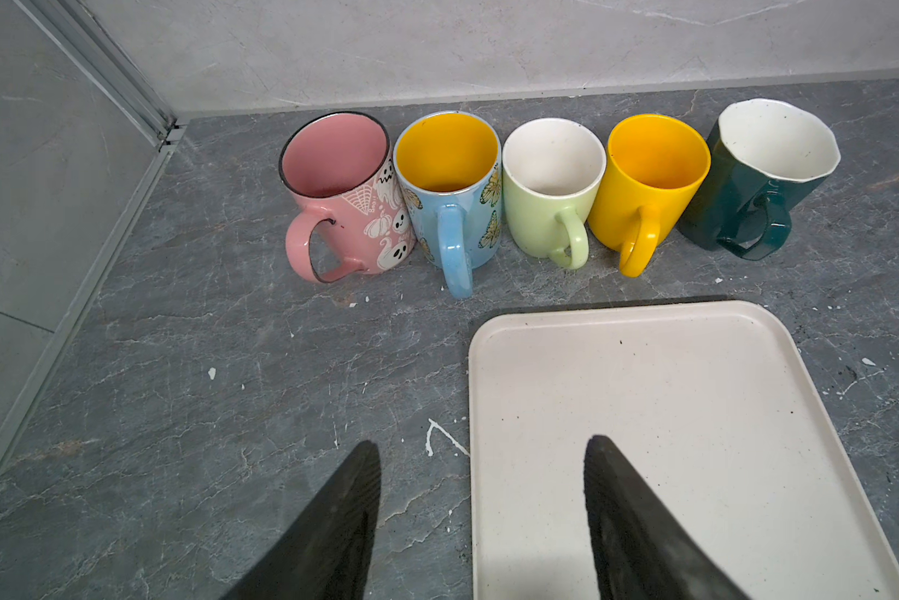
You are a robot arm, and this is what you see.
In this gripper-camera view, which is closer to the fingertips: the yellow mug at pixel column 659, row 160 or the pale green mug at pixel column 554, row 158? pale green mug
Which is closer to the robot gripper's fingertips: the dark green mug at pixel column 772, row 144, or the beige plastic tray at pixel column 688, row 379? beige plastic tray
